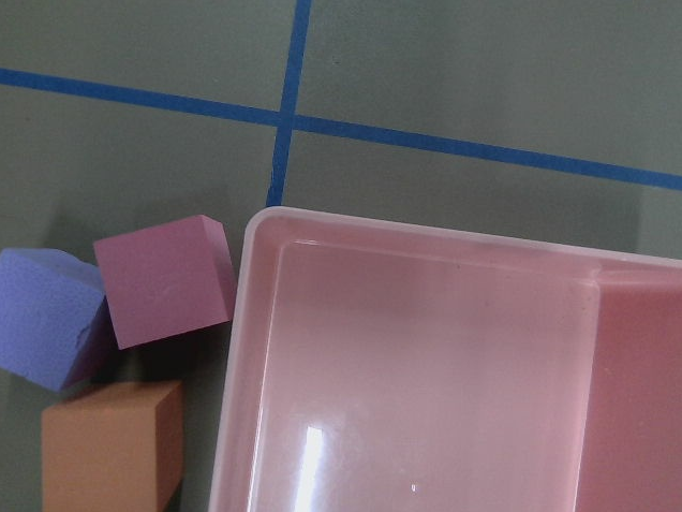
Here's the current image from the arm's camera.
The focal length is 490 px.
Is point <421, 237> set back farther from the camera than point <405, 154>?

no

Need depth of point <402, 393> from the camera. Answer in a sentence.

From where the picture was taken, point <402, 393> is about 33.3 cm away.

Give me the range from the camera to point <596, 457>. Answer in a sentence.

Seen from the camera, point <596, 457> lies at a depth of 32.8 cm.

depth of point <606, 165>
Answer in a sentence.

In this image, the depth of point <606, 165> is roughly 34.8 cm.

Which one is more distant from the lens: point <225, 434> or point <457, 364>? Answer in a sentence.

Of point <225, 434> and point <457, 364>, the one sitting further away is point <457, 364>.

Point <402, 393> is how far from point <225, 434>? Answer in a sentence.

The distance separating point <225, 434> and point <402, 393> is roughly 14.2 cm.

